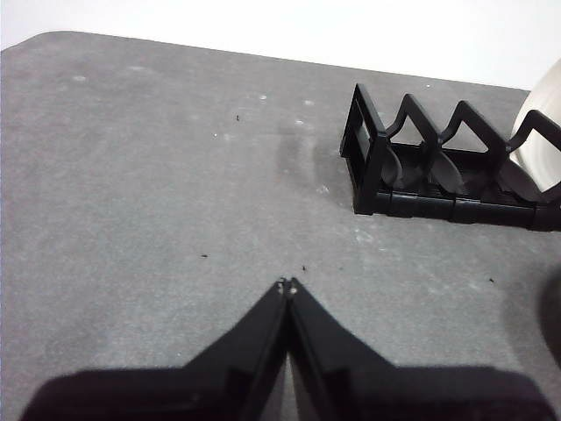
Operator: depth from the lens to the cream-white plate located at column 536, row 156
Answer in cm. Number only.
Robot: 43.3
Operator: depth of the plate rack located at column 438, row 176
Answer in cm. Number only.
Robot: 38.7
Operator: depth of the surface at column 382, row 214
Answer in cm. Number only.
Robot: 35.6
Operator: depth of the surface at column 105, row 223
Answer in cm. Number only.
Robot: 29.8
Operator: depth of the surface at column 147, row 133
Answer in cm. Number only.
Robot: 41.3
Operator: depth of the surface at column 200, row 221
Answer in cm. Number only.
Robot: 31.4
